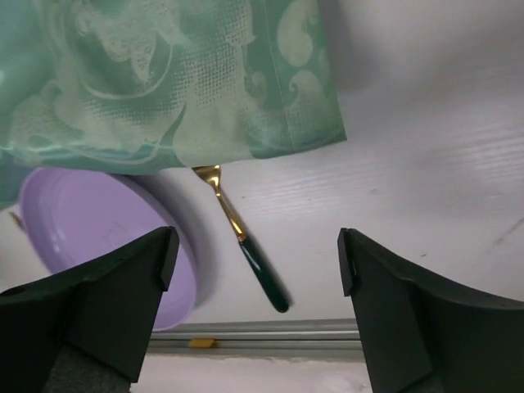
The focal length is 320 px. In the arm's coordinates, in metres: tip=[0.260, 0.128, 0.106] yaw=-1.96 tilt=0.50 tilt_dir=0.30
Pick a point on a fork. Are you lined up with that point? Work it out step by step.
Fork: pixel (246, 246)
Where the gripper would land: (304, 162)
Offset right in the picture ≈ -0.045 m
Offset up in the picture ≈ -0.080 m
Picture right, in the arm's axes = (cos(yaw), sin(yaw)) = (cos(-1.96), sin(-1.96)) = (-0.379, -0.925)
Picture up, in the arm's axes = (-sin(yaw), cos(yaw)) = (0.925, -0.379)
Move = offset right · picture right + offset up · picture up = -0.045 · (-0.379, -0.925) + (-0.080) · (0.925, -0.379) = (-0.057, 0.072) m
New position = tip + move = (0.260, 0.128) + (-0.057, 0.072) = (0.203, 0.200) m
Length of the move = √((-0.057)² + 0.072²) = 0.092 m
Lined up (within 0.02 m)? 0.092 ≥ 0.02, so no
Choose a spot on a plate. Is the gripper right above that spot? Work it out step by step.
Plate: pixel (90, 221)
Where the gripper would land: (304, 162)
Offset right in the picture ≈ -0.220 m
Offset up in the picture ≈ -0.094 m
Picture right, in the arm's axes = (cos(yaw), sin(yaw)) = (cos(-1.96), sin(-1.96)) = (-0.379, -0.925)
Picture up, in the arm's axes = (-sin(yaw), cos(yaw)) = (0.925, -0.379)
Move = offset right · picture right + offset up · picture up = -0.220 · (-0.379, -0.925) + (-0.094) · (0.925, -0.379) = (-0.004, 0.239) m
New position = tip + move = (0.260, 0.128) + (-0.004, 0.239) = (0.256, 0.367) m
Length of the move = √((-0.004)² + 0.239²) = 0.239 m
Lined up (within 0.02 m)? 0.239 ≥ 0.02, so no
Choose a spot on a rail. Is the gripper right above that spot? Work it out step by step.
Rail: pixel (262, 334)
Where the gripper would land: (304, 162)
Offset right in the picture ≈ -0.036 m
Offset up in the picture ≈ -0.203 m
Picture right, in the arm's axes = (cos(yaw), sin(yaw)) = (cos(-1.96), sin(-1.96)) = (-0.379, -0.925)
Picture up, in the arm's axes = (-sin(yaw), cos(yaw)) = (0.925, -0.379)
Move = offset right · picture right + offset up · picture up = -0.036 · (-0.379, -0.925) + (-0.203) · (0.925, -0.379) = (-0.174, 0.110) m
New position = tip + move = (0.260, 0.128) + (-0.174, 0.110) = (0.086, 0.238) m
Length of the move = √((-0.174)² + 0.110²) = 0.206 m
Lined up (within 0.02 m)? 0.206 ≥ 0.02, so no
